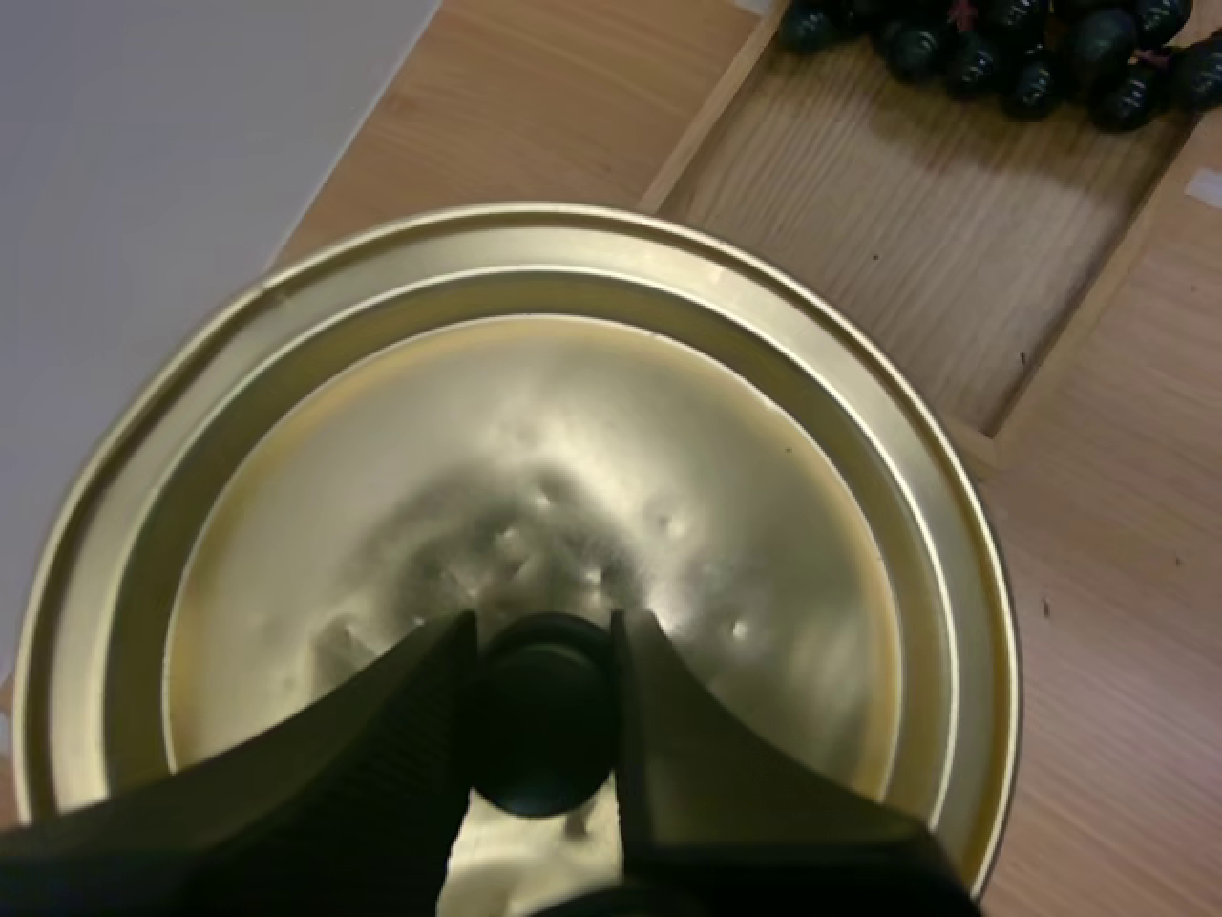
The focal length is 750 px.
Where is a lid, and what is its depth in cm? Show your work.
Pixel: (506, 411)
Opposite edges: (71, 493), (1000, 564)
Span in the image = sqrt((1000 - 71)**2 + (564 - 493)**2) = 932 px
Physical span ~ 16.1 cm
Distance = focal length * physical span / span in the image = 750 * 16.1 / 932 = 13.0 cm
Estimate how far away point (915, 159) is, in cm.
27.9
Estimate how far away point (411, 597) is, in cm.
14.2
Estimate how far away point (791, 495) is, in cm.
14.3
